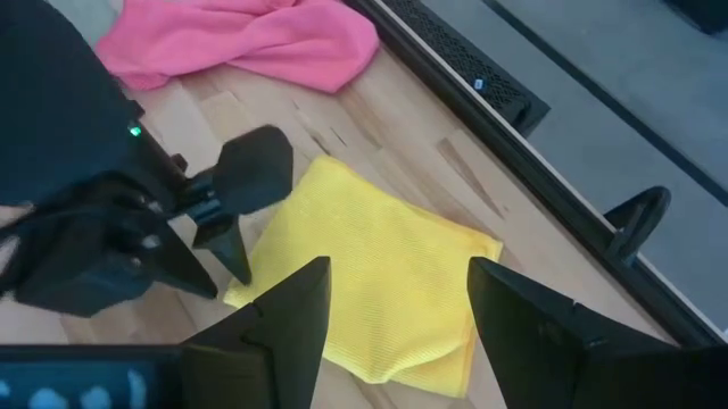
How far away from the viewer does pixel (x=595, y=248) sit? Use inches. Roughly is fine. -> around 13 in
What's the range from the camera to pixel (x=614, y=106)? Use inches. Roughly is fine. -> around 63 in
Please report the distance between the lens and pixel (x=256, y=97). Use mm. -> around 388 mm
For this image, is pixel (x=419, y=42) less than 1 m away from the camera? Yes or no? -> yes
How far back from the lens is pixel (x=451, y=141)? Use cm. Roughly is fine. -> around 39 cm
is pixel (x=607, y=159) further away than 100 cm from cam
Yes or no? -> yes
